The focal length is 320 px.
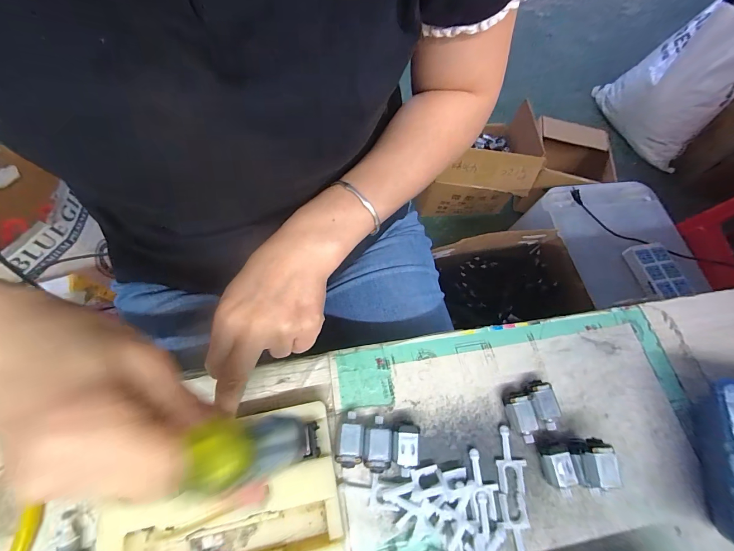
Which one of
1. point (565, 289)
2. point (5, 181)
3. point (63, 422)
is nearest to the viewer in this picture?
point (63, 422)

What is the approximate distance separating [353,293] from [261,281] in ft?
0.451

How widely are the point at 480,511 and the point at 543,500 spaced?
0.157 ft

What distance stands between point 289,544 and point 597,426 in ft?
0.769

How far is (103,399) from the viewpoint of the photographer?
4.45 inches

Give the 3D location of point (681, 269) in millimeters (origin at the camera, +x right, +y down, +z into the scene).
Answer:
(730, -15, 731)

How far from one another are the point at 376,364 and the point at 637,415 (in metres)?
0.206

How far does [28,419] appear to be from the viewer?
10.3 centimetres

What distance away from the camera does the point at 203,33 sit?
0.433ft

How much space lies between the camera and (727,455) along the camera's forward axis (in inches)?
8.05

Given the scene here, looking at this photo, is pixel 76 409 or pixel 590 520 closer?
pixel 76 409

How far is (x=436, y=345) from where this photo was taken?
25.9cm

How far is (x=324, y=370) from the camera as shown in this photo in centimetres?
24.7

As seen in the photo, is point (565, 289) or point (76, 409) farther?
point (565, 289)

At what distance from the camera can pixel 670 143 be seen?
1221mm

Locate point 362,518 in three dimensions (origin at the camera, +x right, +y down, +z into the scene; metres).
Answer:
(-0.003, 0.161, 0.209)

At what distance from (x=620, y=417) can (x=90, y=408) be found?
327 mm

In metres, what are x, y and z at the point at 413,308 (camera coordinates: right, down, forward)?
(0.046, 0.032, 0.313)

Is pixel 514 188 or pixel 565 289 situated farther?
pixel 514 188

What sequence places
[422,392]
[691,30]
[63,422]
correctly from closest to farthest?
1. [63,422]
2. [422,392]
3. [691,30]

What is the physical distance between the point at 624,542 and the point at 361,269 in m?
0.293

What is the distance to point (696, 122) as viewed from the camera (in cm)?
113.8

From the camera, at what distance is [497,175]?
975 millimetres
